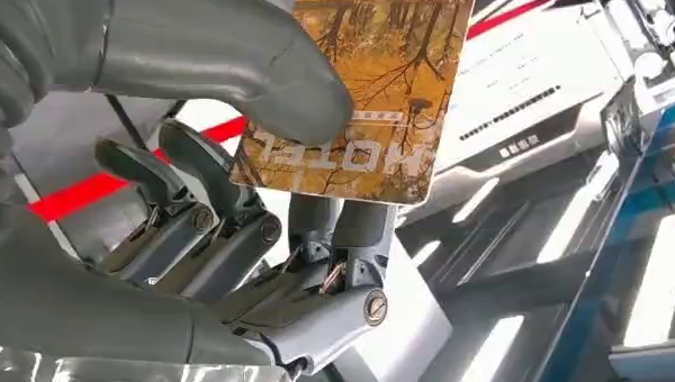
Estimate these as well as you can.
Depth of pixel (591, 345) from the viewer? 2.48 metres.
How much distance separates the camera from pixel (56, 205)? 0.90 metres.
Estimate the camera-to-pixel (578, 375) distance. 2.36 metres.
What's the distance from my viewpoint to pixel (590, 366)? 2.37 metres.
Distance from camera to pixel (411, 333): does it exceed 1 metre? Yes.
